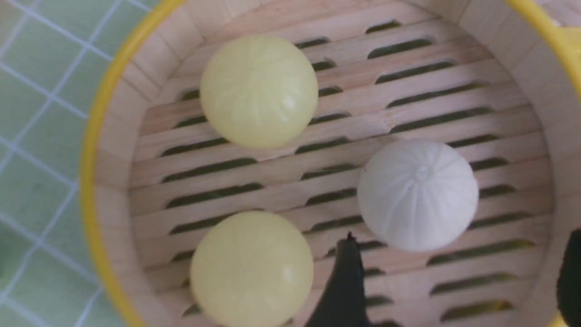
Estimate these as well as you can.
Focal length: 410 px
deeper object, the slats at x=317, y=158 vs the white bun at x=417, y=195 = slats
